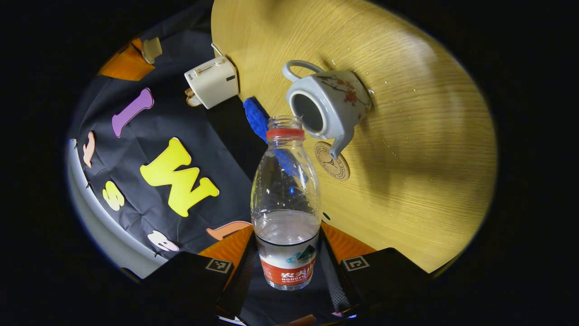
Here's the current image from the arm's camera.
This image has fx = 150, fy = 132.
Is the point at x=276, y=154 less than 200 millimeters away from where the picture was taken? (yes/no)
yes

Determine whether the point at x=187, y=96 or the point at x=373, y=82 is closer to the camera.
point at x=373, y=82

the point at x=324, y=83 vs the point at x=198, y=242, which is further away
point at x=198, y=242

depth of the point at x=261, y=249
Answer in mm. A rough figure will do. Number only.
97

